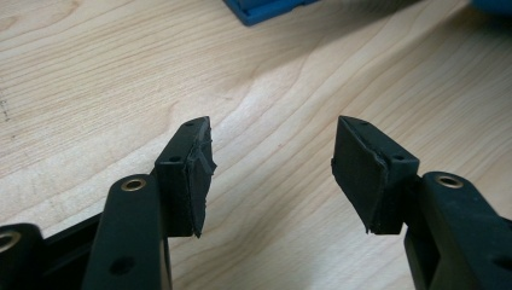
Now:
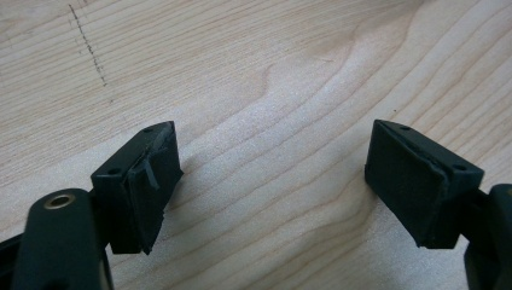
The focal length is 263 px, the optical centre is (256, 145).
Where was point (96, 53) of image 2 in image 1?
[0, 86]
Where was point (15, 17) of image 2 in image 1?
out of view
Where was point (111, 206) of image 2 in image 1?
on the gripper
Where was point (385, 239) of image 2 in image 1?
[257, 258]
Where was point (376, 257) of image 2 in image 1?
[247, 274]
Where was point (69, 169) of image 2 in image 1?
out of view
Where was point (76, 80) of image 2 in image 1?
out of view
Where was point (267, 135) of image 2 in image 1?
hidden
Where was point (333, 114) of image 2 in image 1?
[226, 148]
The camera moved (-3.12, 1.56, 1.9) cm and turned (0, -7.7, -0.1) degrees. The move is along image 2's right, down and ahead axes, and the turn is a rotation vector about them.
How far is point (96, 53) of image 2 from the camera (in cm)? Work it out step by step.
Match in image 1: (0, 86)
Lens distortion: small
With the camera's turn undone = (0, 86) rotated by (0, 7.7, 0.1) degrees = (61, 92)
Disparity in y = 92 - 53 = 39 px
Pixels from centre = 92 - 145 = -53 px
Depth = (focal length * move down - pixels from centre * move ahead) / disparity = (263 * 1.56 - (-53) * 1.9) / 39 = (410.28 - (-100.7)) / 39 = 510.98 / 39 = 13.1 cm
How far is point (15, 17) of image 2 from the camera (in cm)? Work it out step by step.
Match in image 1: out of view, so can't triangulate
Estimated depth: about 13.8 cm
